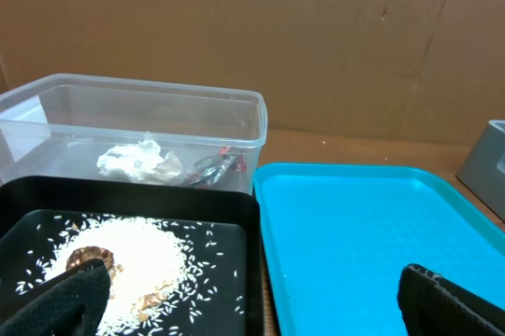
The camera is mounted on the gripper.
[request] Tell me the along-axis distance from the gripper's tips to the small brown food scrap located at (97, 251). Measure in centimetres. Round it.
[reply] 13 cm
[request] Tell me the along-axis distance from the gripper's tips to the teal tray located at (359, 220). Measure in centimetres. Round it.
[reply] 25 cm
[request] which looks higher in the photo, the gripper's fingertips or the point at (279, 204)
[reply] the point at (279, 204)
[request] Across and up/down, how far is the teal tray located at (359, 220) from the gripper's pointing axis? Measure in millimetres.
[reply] right: 133 mm, then down: 159 mm
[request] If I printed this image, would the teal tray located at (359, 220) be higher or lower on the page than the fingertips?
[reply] higher
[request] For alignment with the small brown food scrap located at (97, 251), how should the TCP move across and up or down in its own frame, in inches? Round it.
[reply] left: 5 in, then down: 4 in
